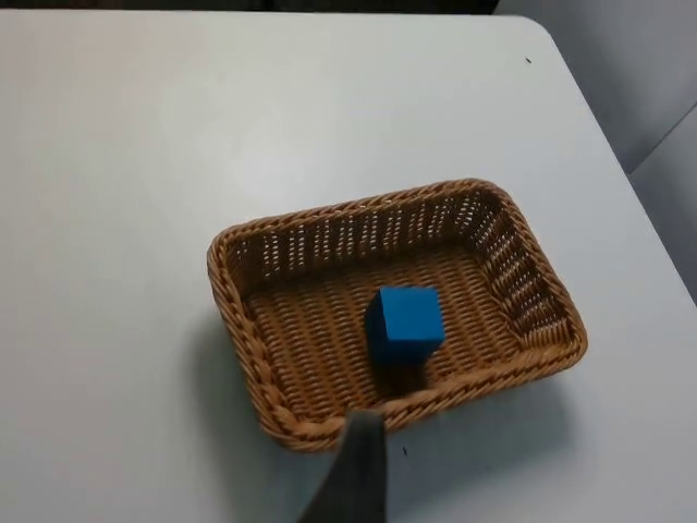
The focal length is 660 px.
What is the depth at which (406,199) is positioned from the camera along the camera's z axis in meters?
0.60

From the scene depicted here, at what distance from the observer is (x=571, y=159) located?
0.77 meters

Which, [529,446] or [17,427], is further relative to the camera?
[529,446]

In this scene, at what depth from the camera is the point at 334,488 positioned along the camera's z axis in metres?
0.09

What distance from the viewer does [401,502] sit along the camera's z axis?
1.734ft

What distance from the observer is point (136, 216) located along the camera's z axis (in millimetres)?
594

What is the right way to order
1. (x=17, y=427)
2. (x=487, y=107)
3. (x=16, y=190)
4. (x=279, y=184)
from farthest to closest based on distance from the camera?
1. (x=487, y=107)
2. (x=279, y=184)
3. (x=16, y=190)
4. (x=17, y=427)

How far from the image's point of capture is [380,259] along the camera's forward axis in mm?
628

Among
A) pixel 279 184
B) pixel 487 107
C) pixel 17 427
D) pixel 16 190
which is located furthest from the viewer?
pixel 487 107

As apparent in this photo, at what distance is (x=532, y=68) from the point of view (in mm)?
833

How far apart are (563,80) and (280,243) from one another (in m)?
0.48

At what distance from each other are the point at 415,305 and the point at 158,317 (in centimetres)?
21.3

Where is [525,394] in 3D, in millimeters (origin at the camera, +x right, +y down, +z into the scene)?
(162, 104, 605)

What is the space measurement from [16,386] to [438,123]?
49.7 cm

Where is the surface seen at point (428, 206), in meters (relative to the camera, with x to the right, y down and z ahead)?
(0.075, -0.069, 0.614)

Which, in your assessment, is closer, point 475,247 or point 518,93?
point 475,247

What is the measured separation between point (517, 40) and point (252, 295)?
0.52 m

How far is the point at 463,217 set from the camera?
64.7 cm

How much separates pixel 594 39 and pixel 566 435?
0.56 m

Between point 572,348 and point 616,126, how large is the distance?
42.6 centimetres

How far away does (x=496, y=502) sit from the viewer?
0.55m

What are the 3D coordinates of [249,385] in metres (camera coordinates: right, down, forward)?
(-0.070, 0.075, 0.476)

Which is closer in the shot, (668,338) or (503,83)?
(668,338)
